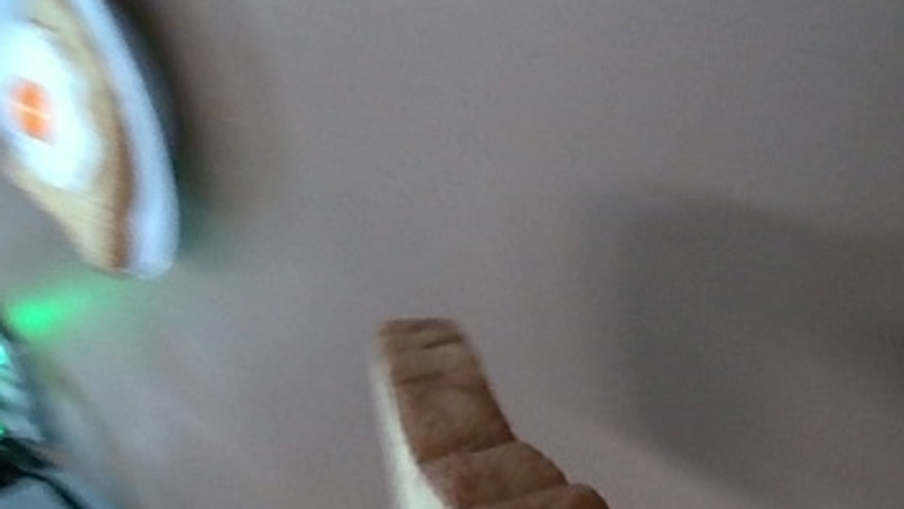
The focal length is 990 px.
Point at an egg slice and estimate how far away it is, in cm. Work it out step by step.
Position in the image: (52, 128)
Opposite edges: (21, 24), (68, 188)
Span in pixels = √((68 - 21)² + (188 - 24)²) = 171 px
True span ≈ 8.9 cm
Depth = focal length · true span / span in pixels = 990 · 8.9 / 171 = 51.5 cm
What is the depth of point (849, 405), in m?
0.309
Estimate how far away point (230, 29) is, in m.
0.449
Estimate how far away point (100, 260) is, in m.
0.566
